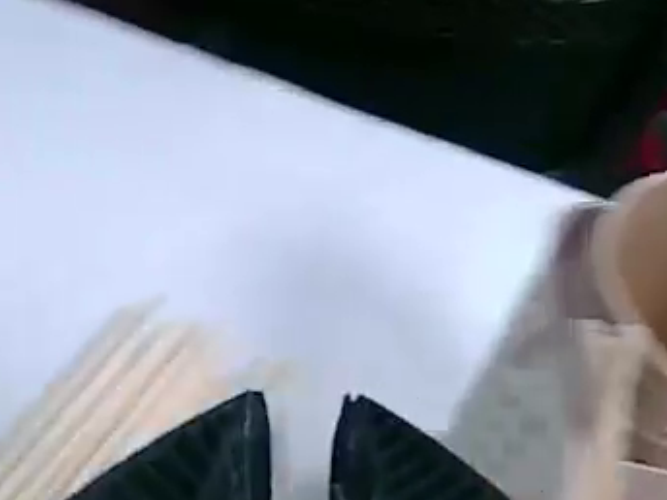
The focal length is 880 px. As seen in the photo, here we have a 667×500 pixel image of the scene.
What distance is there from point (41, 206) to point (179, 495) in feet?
1.085

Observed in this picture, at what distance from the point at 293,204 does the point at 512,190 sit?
0.396ft

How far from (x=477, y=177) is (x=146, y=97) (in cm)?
18.2

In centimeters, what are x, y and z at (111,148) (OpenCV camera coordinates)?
(-11.2, -5.1, 43.9)

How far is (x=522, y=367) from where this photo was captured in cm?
26.8

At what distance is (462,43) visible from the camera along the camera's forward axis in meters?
0.772

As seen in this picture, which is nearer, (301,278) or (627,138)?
(301,278)

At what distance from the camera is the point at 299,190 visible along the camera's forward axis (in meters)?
0.448

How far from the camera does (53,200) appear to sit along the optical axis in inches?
16.30

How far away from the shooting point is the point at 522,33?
0.766 metres

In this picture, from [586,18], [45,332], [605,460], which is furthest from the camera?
[586,18]

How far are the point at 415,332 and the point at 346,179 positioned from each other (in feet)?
0.310

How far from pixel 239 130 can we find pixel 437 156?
0.108m

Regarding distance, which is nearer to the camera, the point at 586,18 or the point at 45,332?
the point at 45,332

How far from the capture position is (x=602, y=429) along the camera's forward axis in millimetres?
215

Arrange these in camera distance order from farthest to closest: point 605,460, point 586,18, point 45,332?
point 586,18 → point 45,332 → point 605,460

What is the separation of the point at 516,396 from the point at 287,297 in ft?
0.532

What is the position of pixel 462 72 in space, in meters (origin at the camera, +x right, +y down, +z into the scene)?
(0.114, -0.157, 0.792)

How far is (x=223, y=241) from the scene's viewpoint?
42.0 centimetres

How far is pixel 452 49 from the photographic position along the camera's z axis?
778 mm

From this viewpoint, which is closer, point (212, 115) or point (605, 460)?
point (605, 460)

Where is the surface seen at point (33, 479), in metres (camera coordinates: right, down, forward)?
(-0.116, 0.089, 0.335)

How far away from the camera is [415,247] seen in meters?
0.441
